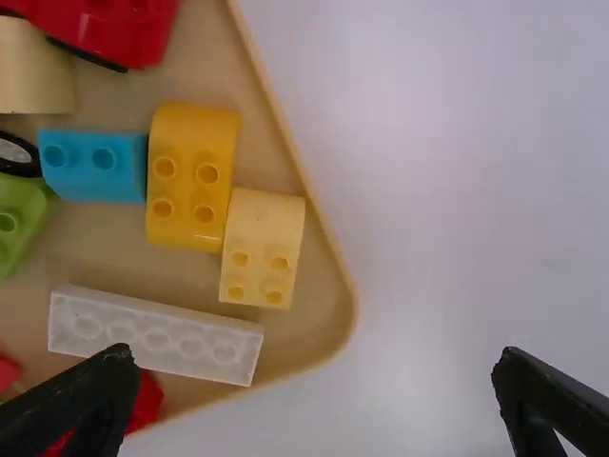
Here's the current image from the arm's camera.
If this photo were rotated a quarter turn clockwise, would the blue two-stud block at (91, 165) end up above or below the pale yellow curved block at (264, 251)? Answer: above
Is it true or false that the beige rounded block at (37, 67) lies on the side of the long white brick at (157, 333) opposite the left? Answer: false
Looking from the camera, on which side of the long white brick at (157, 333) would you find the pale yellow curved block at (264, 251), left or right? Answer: right
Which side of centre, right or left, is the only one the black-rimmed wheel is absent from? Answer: right
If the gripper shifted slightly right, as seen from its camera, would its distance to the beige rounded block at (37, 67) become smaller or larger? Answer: larger
